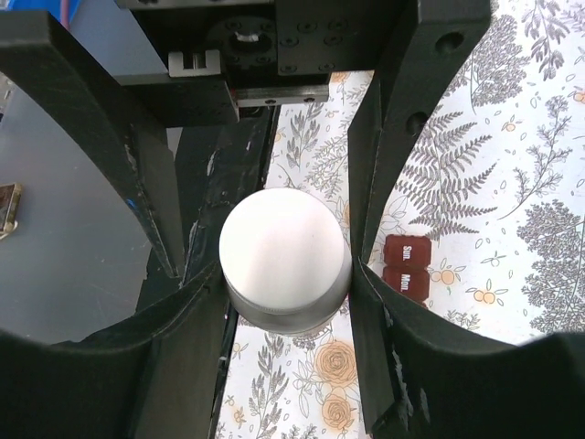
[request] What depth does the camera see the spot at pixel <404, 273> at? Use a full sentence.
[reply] From where the picture was taken, the spot at pixel <404, 273> is about 31.2 centimeters away.
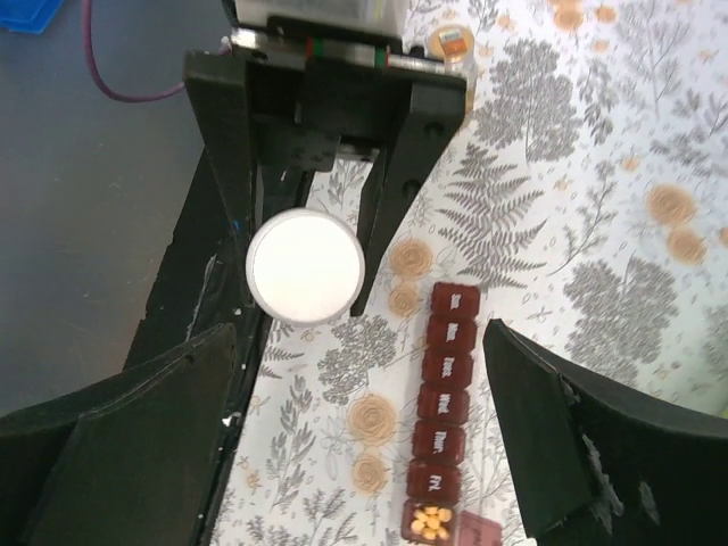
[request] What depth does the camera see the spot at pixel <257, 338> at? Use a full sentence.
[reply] From where the picture was taken, the spot at pixel <257, 338> is about 41.3 centimeters away.
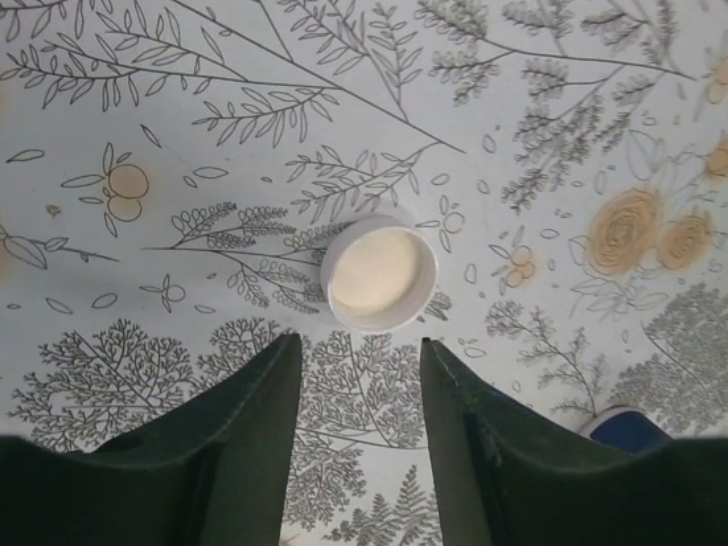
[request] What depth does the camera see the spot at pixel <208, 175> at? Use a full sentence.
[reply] From where the picture was taken, the spot at pixel <208, 175> is about 14.9 centimeters away.
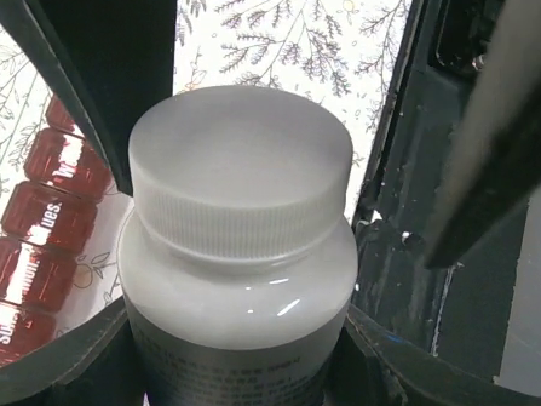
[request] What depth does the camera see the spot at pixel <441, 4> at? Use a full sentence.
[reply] From where the picture was taken, the spot at pixel <441, 4> is about 37.1 centimeters away.
